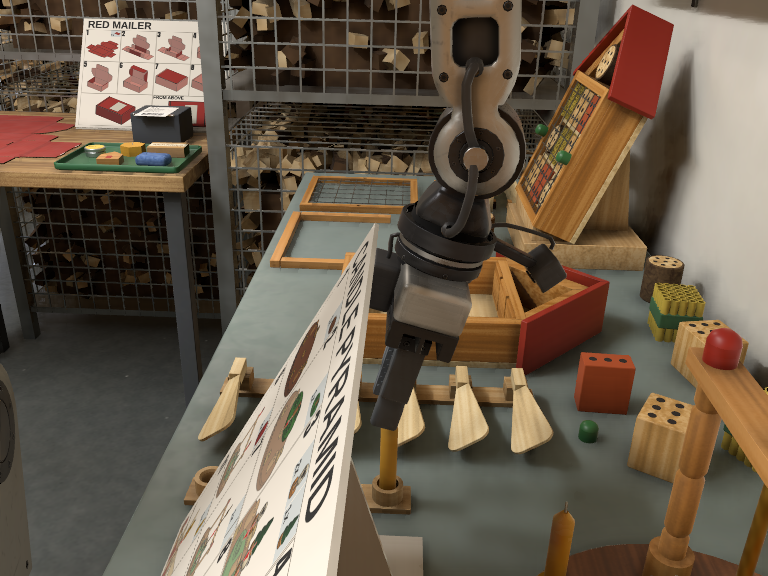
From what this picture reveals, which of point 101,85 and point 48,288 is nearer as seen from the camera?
point 101,85

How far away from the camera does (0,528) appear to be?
0.558 metres

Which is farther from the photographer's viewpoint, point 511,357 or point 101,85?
point 101,85

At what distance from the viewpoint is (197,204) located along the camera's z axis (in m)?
2.284

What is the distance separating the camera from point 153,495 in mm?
608

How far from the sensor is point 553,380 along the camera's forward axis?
793mm

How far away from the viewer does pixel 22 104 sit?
2.257 m

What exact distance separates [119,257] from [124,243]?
57 mm

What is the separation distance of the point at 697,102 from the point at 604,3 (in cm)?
61.9

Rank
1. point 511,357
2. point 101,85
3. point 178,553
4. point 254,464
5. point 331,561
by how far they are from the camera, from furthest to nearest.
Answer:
point 101,85 > point 511,357 > point 178,553 > point 254,464 > point 331,561

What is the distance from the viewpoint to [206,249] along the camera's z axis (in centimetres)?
240.0

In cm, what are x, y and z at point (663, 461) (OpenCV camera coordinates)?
(24.9, 15.4, 63.5)

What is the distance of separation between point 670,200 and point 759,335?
1.150ft

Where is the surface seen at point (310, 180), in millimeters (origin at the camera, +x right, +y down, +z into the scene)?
(-154, -226, 1497)

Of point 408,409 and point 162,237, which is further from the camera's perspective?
point 162,237

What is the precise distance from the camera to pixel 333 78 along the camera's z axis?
1.621 meters

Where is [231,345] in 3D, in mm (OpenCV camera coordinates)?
(-181, 68, 848)

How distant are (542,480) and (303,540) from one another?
17.67 inches

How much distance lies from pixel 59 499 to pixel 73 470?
0.356 ft

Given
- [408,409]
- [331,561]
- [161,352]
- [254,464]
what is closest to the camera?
[331,561]

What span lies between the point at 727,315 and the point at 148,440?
1.540m

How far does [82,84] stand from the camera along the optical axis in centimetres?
189.7

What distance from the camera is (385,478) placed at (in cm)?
58.9
